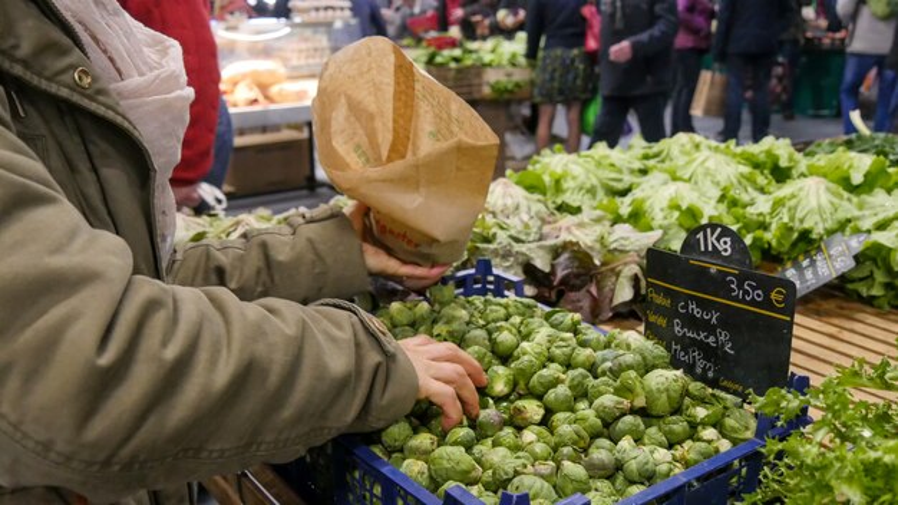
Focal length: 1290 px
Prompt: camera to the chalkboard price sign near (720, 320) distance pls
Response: Roughly 1.4 metres.

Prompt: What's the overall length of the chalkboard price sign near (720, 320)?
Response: Roughly 0.2 metres.

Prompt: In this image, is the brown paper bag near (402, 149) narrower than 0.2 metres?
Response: Yes.

